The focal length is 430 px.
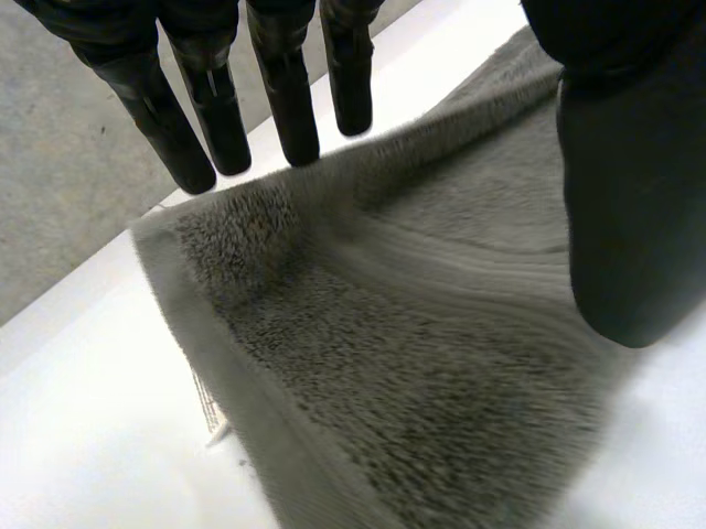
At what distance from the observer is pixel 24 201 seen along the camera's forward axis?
1.514ft

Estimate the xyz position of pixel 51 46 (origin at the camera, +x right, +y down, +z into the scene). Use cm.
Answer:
(-31.3, -22.9, 44.3)

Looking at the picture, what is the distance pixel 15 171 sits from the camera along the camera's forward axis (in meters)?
0.451

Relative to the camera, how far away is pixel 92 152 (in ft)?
1.595

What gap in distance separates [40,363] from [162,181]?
0.269 metres

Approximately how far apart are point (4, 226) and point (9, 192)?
0.121ft

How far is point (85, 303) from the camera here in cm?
39.6

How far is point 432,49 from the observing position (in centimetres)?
48.4

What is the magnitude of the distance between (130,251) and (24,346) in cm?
12.6

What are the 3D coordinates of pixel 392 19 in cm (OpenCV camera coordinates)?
(5.9, -38.8, 67.0)

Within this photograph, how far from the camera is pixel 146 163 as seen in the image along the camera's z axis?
20.50 inches

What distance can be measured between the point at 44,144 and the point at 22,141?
0.061 feet

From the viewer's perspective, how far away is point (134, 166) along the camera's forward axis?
0.514 m

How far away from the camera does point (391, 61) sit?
1.699 feet

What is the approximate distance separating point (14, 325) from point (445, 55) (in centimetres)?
53.3

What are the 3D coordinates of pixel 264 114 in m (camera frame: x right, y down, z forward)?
(-0.122, -0.210, 0.589)

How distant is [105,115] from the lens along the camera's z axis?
0.485 m
